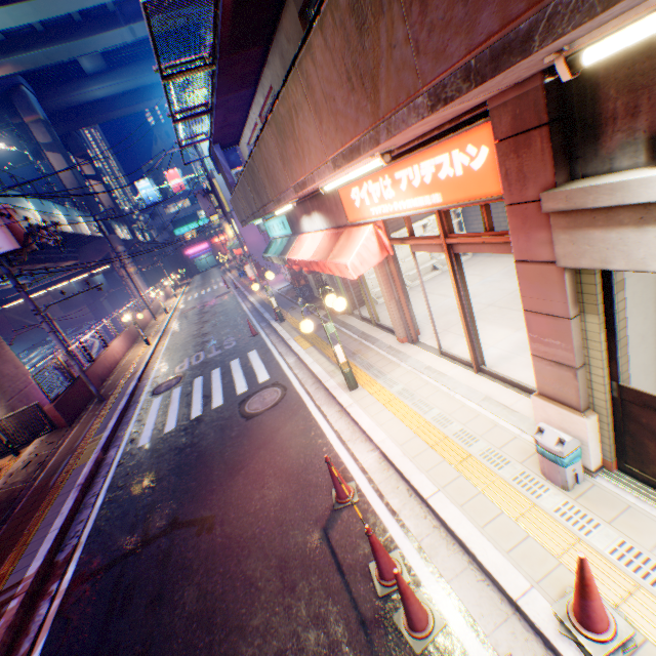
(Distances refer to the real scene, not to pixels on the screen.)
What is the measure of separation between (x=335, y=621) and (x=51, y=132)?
49.0 meters

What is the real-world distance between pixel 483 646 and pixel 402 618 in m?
0.78

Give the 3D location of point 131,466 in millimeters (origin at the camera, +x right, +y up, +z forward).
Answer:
(-4975, -3520, 8312)

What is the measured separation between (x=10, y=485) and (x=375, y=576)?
10.7m

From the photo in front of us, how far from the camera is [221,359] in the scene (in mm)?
13352

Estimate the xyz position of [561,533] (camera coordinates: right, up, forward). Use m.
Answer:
(2.44, -2.15, 3.43)

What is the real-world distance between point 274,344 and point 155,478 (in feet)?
20.1

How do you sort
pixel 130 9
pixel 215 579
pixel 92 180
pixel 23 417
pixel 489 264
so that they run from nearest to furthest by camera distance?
pixel 215 579
pixel 489 264
pixel 23 417
pixel 130 9
pixel 92 180

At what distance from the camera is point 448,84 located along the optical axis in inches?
85.9

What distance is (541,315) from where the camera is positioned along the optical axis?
3.48m

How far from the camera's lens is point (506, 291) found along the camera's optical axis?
891 cm

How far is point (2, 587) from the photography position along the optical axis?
5.78 m

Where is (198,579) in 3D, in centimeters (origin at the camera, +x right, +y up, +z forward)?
(-188, -365, 476)

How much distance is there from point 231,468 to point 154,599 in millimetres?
2326

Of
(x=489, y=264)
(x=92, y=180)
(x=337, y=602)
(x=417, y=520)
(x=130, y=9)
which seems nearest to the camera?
(x=337, y=602)

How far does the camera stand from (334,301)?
21.2ft

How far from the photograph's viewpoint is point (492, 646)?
3018 millimetres

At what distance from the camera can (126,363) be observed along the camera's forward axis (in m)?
18.1

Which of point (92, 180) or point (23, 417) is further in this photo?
point (92, 180)

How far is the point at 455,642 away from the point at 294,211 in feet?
33.1

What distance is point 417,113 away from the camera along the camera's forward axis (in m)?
2.54

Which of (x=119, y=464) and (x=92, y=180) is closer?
(x=119, y=464)

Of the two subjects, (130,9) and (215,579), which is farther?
(130,9)
